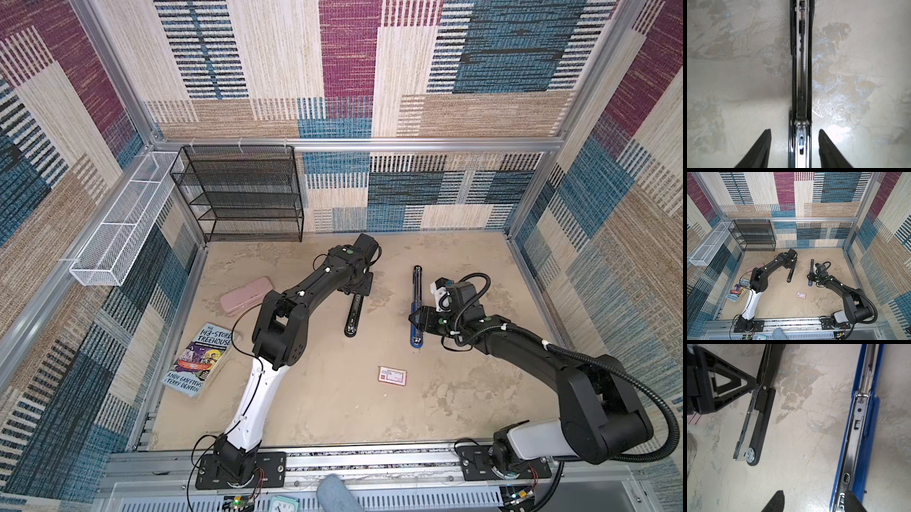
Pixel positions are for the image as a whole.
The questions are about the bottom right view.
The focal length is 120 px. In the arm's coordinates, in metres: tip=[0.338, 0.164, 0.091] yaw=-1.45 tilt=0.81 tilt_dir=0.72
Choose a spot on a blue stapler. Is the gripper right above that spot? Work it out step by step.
Blue stapler: at (855, 445)
Where the gripper would land: (834, 485)
Gap right in the picture ≈ 0.026 m
Gap up in the picture ≈ 0.041 m
Picture right, in the arm's axes = (cos(yaw), sin(yaw)) = (cos(-1.45), sin(-1.45)) = (0.121, -0.993)
Picture up, in the arm's axes = (-sin(yaw), cos(yaw)) = (0.993, 0.121)
Move = gap right × picture right + gap up × picture up = 0.026 × (0.121, -0.993) + 0.041 × (0.993, 0.121) = (0.044, -0.021) m
New position = tip + move = (0.338, 0.164) + (0.044, -0.021) = (0.382, 0.143) m
Distance to move = √(0.044² + (-0.021)²) = 0.049 m
Lined up (within 0.02 m)? 0.049 ≥ 0.02, so no
